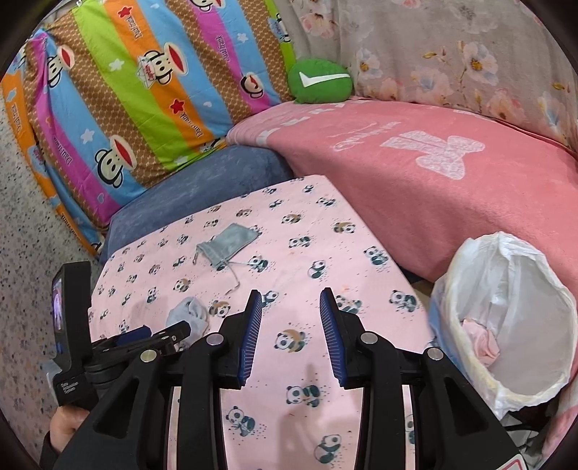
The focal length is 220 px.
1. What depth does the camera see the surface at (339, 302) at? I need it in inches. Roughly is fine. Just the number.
10
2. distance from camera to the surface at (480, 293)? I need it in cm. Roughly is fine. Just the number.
23
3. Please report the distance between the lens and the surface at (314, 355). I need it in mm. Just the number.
217
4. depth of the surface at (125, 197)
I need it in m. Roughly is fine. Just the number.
0.78
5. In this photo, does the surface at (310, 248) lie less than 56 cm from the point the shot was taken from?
yes
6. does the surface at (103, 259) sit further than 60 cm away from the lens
yes
